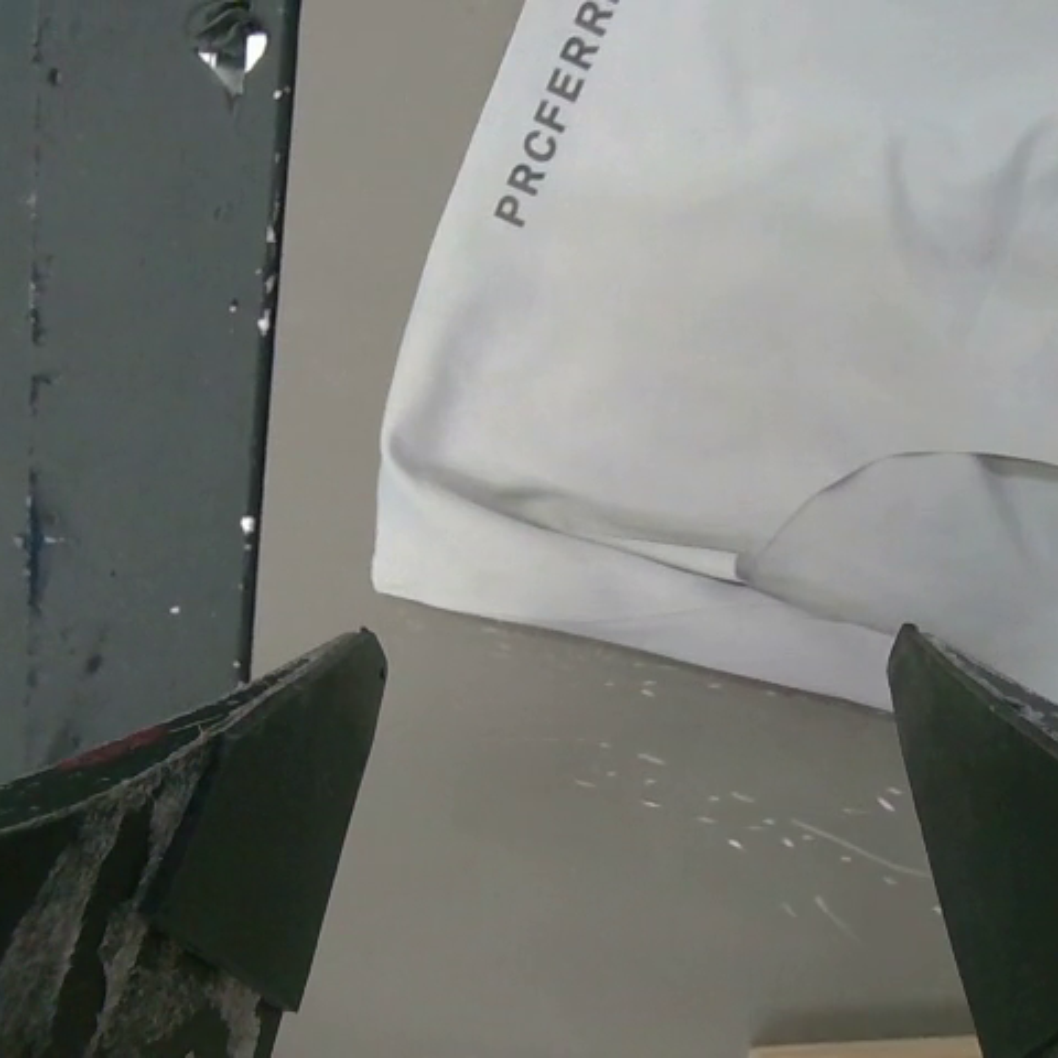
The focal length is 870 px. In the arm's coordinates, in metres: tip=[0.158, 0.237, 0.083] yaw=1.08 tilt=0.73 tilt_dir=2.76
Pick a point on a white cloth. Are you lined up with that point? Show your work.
White cloth: at (840, 320)
Going straight down, the gripper lands at: (664, 572)
Error right in the picture ≈ 0.041 m
Error up in the picture ≈ 0.063 m
Picture right, in the arm's axes = (cos(yaw), sin(yaw)) = (cos(1.08), sin(1.08)) = (0.471, 0.882)
Picture up, in the arm's axes = (-sin(yaw), cos(yaw)) = (-0.882, 0.471)
Move = error right · picture right + error up · picture up = 0.041 · (0.471, 0.882) + 0.063 · (-0.882, 0.471) = (-0.036, 0.066) m
Target = tip + move = (0.158, 0.237) + (-0.036, 0.066) = (0.122, 0.303) m
Length of the move = √((-0.036)² + 0.066²) = 0.075 m
Lined up (within 0.02 m)? 0.075 ≥ 0.02, so no
